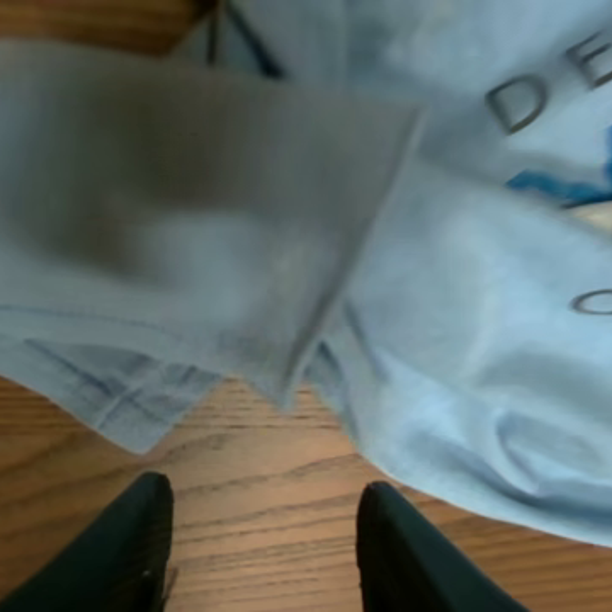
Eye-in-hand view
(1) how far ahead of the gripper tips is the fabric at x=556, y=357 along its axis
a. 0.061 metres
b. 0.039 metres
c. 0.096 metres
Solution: a
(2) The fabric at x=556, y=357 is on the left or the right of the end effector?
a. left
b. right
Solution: b
